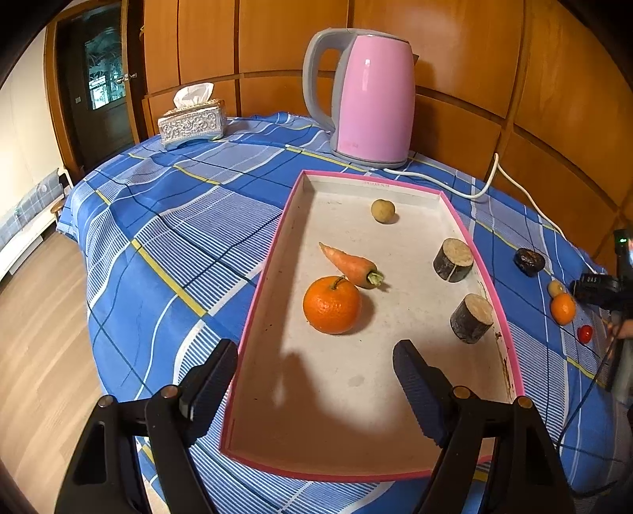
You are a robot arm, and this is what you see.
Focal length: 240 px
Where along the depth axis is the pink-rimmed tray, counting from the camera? 13.2 centimetres
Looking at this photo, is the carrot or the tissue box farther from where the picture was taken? the tissue box
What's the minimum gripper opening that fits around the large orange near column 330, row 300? 3.6 centimetres
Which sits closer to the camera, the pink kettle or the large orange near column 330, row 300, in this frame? the large orange
